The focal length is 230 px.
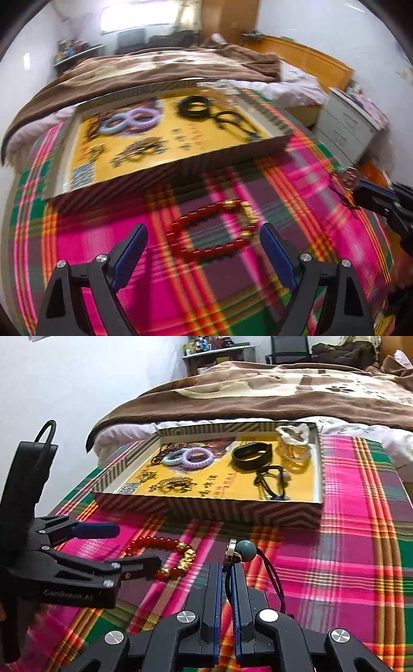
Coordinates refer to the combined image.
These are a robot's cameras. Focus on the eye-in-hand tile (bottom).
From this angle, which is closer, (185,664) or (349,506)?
(185,664)

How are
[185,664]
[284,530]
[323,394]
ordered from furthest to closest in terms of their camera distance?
[323,394]
[284,530]
[185,664]

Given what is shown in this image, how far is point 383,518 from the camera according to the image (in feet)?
0.67

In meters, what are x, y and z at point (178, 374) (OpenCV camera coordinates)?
(-0.334, -1.423, 2.252)

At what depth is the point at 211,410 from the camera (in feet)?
2.48

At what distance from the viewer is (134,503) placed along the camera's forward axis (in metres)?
0.30

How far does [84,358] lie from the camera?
1.24m

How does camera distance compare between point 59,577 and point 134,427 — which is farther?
point 134,427

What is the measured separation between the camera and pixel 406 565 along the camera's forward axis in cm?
15.3

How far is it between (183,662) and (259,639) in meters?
0.03

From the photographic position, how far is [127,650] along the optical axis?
6.3 cm

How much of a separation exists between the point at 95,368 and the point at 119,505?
5.251ft

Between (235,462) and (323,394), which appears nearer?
(235,462)

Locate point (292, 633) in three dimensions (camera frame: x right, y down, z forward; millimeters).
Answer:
(28, 43, 65)

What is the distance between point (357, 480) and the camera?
0.27m

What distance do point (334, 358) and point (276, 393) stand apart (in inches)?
61.53

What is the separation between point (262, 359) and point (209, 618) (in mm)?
2891

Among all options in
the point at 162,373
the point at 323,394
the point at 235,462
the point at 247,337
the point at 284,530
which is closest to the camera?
the point at 284,530

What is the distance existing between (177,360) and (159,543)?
2548mm

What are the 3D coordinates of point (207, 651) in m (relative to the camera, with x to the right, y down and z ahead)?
(0.000, 0.049, 0.065)

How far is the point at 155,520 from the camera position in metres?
0.29

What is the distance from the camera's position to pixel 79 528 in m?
0.22

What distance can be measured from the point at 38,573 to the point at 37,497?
49 millimetres
